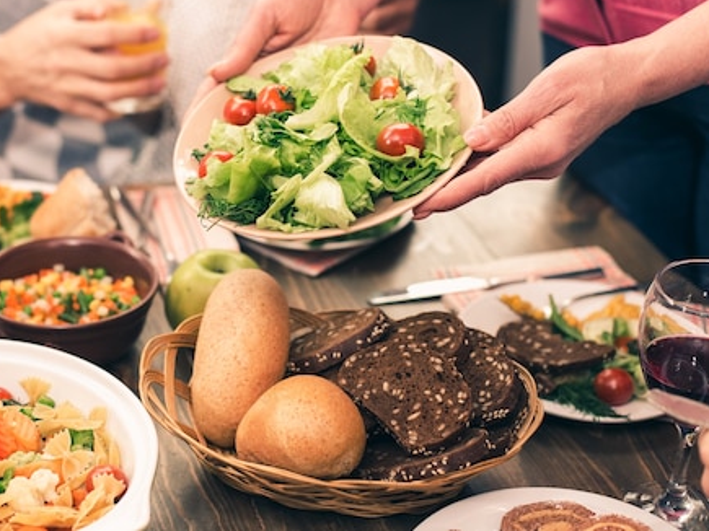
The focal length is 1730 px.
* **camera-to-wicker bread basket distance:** 126cm
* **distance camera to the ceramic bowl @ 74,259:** 153cm
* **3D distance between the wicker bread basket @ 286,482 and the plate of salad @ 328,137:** 30cm
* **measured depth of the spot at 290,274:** 159cm
